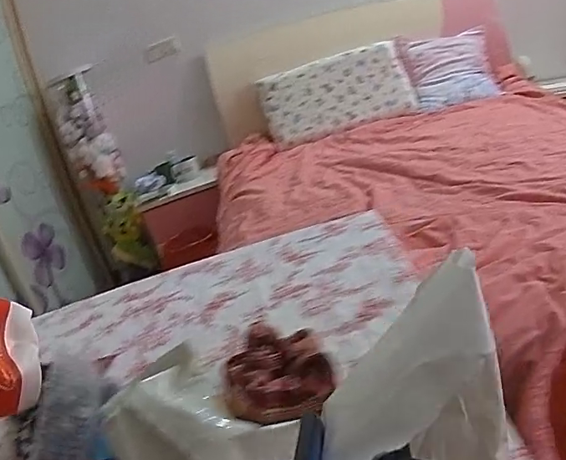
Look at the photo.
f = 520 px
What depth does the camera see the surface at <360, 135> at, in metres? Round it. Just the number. 2.1
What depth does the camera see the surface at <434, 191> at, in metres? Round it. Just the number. 1.4
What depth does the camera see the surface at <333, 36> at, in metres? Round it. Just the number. 2.4
